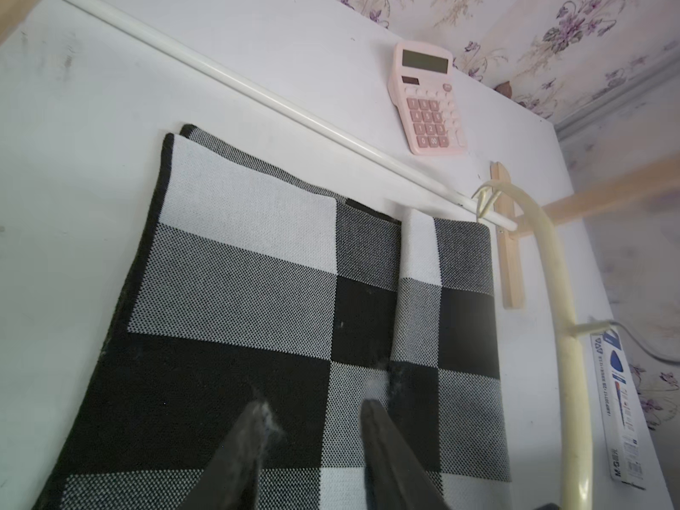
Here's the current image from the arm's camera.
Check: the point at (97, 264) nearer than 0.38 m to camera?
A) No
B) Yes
B
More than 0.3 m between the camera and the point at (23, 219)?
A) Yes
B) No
B
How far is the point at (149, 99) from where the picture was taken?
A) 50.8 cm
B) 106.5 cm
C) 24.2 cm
C
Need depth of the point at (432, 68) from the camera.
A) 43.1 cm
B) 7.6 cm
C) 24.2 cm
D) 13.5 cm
A
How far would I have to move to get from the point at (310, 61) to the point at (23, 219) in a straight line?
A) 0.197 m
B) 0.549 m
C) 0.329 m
C
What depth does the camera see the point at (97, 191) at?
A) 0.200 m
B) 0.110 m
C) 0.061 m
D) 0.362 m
A
